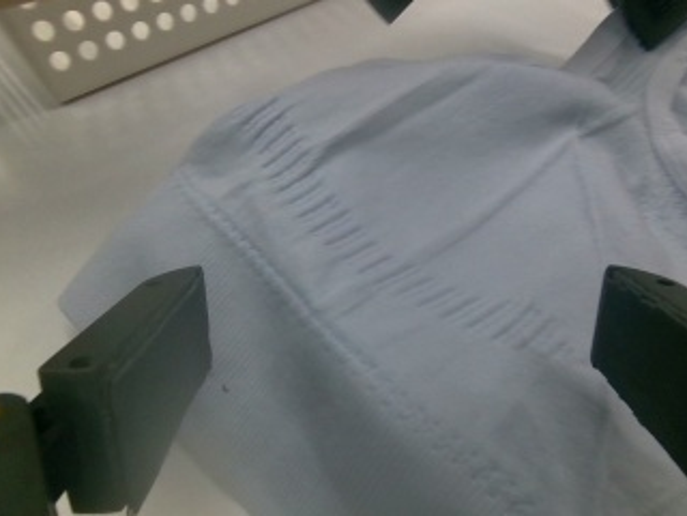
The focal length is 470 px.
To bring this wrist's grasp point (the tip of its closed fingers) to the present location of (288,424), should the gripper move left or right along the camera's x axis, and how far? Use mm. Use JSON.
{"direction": "left", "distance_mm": 27}

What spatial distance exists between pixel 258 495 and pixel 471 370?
0.211 ft

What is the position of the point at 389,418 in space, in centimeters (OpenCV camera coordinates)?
(1.0, 3.5, 10.3)

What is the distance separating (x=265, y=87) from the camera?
26.1cm

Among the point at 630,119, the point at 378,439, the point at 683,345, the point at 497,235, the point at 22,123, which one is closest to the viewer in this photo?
the point at 683,345

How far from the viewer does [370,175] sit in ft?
0.476

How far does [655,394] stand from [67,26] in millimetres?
287

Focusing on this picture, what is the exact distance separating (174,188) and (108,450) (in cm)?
10.1

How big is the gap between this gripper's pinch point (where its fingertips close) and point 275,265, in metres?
0.035

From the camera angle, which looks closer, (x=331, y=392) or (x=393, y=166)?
(x=331, y=392)

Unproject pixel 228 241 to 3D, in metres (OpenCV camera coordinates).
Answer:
(-0.033, -0.005, 0.136)

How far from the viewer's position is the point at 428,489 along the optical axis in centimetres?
9.7

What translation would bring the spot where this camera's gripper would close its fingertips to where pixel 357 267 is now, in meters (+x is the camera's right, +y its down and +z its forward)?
(-0.009, -0.004, 0.014)

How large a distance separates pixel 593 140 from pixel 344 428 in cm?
14.3

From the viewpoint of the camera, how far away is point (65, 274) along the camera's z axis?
0.187 metres

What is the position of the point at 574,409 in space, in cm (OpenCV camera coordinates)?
(4.6, 3.0, 9.1)

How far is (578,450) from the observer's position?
3.56 inches

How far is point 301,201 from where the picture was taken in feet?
0.450

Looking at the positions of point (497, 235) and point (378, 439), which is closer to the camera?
point (378, 439)

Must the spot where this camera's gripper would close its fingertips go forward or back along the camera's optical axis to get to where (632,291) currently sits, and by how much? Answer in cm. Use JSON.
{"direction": "back", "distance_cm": 3.0}

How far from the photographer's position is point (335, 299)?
12.0 cm

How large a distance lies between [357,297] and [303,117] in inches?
2.55

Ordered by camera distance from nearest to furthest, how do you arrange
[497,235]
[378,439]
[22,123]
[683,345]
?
[683,345] → [378,439] → [497,235] → [22,123]

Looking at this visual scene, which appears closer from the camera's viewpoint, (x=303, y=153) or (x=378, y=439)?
(x=378, y=439)

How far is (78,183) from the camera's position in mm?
221

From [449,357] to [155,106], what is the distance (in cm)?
22.0

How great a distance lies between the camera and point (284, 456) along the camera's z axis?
4.69 inches
